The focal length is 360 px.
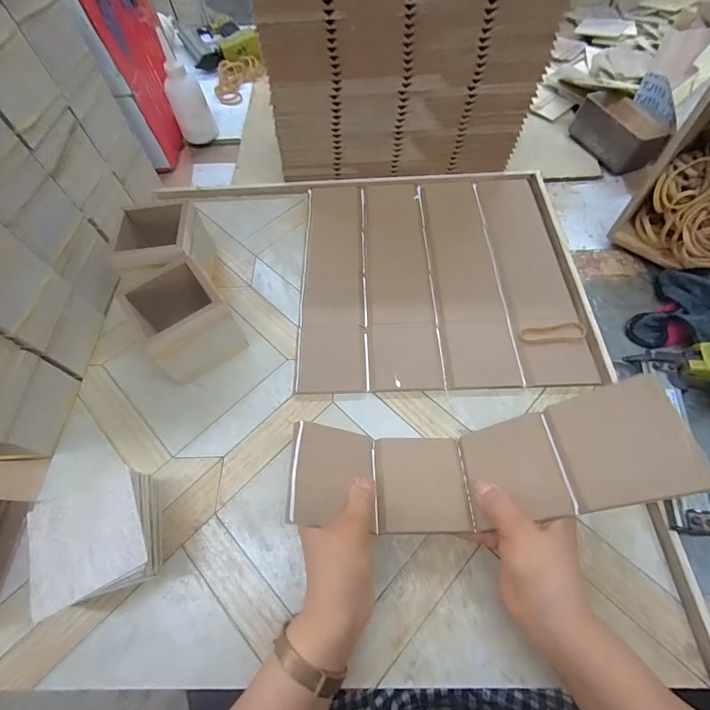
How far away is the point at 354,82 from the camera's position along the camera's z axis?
17.88 inches

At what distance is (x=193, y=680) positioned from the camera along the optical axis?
30.2 cm

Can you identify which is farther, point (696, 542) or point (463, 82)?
point (463, 82)

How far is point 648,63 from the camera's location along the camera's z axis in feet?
2.136

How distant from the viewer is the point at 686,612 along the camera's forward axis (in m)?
0.303

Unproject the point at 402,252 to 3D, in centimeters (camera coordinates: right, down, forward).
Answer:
(6.6, -14.2, 50.8)

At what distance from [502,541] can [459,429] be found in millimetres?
123

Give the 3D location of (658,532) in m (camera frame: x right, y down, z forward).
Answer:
(0.276, 0.162, 0.332)

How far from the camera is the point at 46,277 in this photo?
39.0 centimetres

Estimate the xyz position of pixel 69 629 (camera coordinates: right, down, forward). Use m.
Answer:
(-0.247, 0.237, 0.316)

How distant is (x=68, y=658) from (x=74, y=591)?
0.273 ft

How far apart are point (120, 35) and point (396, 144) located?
0.406 m

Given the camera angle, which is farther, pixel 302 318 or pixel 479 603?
pixel 302 318

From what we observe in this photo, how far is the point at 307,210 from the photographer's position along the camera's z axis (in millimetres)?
555

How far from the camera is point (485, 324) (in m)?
0.443

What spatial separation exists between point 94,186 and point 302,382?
37.1cm

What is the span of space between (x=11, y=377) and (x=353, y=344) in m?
0.340

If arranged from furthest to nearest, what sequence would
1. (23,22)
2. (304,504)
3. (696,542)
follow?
1. (23,22)
2. (696,542)
3. (304,504)

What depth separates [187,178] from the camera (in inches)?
25.10

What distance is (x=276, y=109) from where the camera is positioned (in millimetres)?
483

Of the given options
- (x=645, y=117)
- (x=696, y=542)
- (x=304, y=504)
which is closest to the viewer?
(x=304, y=504)

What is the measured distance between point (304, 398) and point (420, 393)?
132 millimetres

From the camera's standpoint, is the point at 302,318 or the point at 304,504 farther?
the point at 302,318
